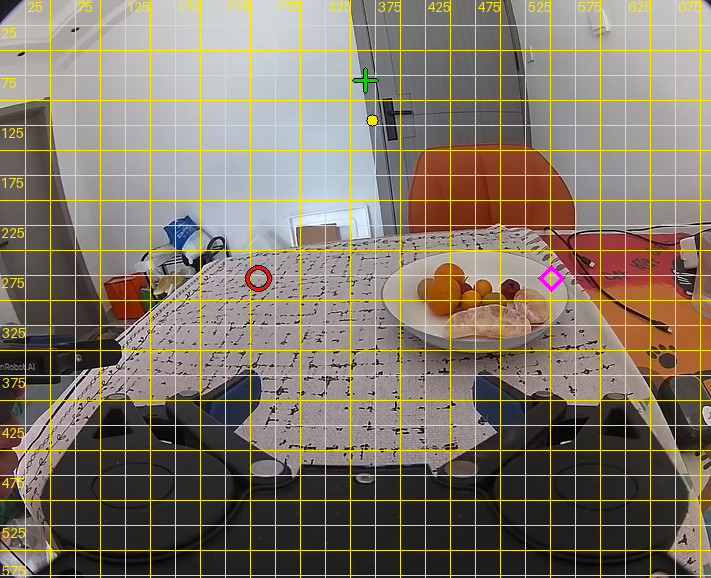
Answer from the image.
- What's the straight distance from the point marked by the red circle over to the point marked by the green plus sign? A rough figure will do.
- ~146 centimeters
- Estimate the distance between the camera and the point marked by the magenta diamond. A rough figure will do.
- ~34 centimeters
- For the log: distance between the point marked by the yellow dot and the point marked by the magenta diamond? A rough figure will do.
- ~156 centimeters
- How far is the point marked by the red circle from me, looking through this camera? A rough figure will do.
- ~55 centimeters
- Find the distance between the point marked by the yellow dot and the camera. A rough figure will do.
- ~160 centimeters
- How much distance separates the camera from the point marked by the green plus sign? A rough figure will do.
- ~150 centimeters
